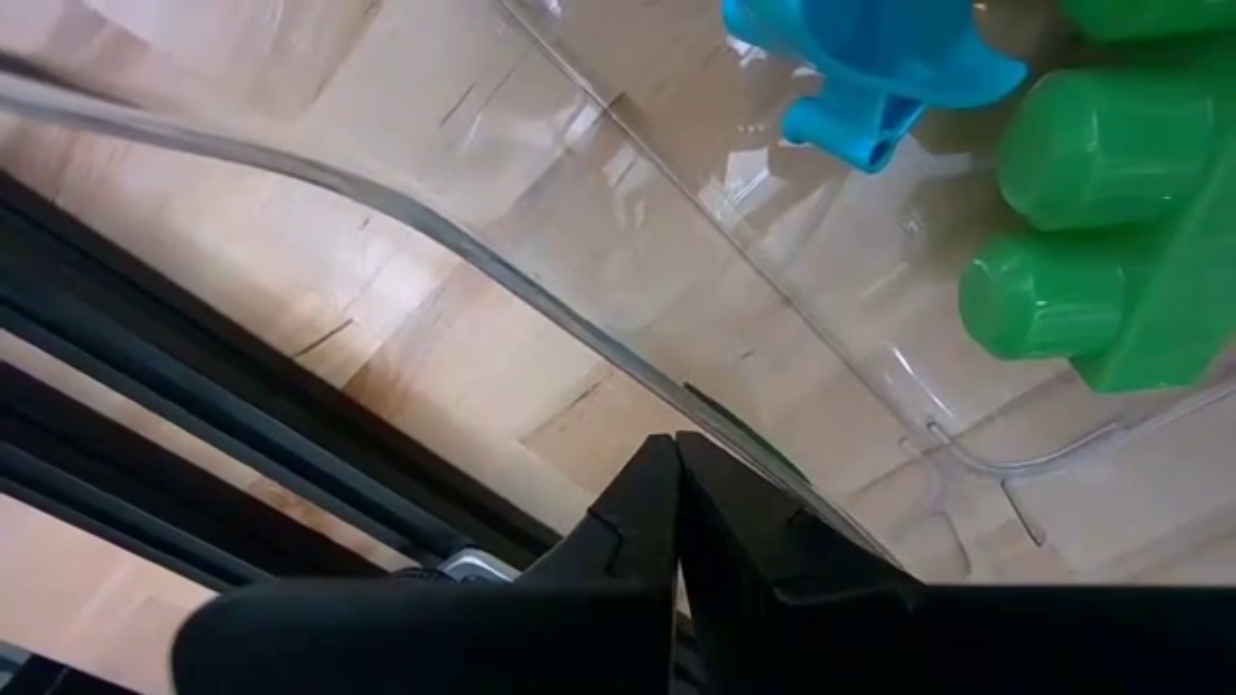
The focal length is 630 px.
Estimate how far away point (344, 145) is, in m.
0.129
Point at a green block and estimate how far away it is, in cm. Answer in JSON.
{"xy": [1101, 290], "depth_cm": 11.7}
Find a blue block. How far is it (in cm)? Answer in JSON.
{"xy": [902, 58], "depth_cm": 9.5}
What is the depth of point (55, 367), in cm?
16.0
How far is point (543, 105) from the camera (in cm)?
12.5
